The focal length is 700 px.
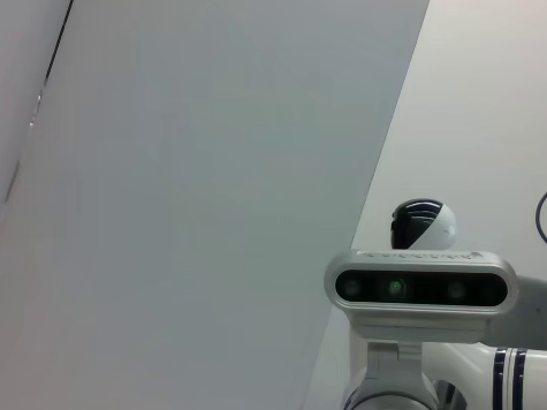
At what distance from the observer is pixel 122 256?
2.619ft

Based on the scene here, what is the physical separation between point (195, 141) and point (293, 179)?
122 mm

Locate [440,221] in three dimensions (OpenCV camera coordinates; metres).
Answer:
(0.477, 0.049, 2.043)

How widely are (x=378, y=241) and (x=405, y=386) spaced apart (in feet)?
7.386

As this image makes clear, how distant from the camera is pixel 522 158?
2627 mm

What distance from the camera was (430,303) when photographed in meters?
0.352

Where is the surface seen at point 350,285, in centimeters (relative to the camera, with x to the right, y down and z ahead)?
(3.9, 4.1, 36.0)

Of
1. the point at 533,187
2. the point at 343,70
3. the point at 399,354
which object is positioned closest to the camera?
the point at 399,354

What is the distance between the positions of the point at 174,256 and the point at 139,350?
11.4cm

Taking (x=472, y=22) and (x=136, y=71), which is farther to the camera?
(x=472, y=22)

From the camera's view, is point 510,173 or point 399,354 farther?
point 510,173

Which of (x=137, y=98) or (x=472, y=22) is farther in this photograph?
(x=472, y=22)

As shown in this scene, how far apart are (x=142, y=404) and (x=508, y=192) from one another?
2.110m

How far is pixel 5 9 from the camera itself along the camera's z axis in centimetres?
67.5

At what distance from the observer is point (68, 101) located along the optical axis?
82.3cm

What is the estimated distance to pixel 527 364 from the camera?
0.499 meters

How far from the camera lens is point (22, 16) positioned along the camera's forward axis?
0.718m

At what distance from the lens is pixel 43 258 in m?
0.801

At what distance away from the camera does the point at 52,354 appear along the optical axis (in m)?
0.785

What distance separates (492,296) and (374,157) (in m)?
0.463

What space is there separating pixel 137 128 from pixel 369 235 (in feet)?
6.162

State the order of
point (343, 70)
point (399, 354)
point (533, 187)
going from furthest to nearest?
point (533, 187) → point (343, 70) → point (399, 354)

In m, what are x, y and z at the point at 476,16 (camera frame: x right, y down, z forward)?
(0.745, -0.694, 2.688)
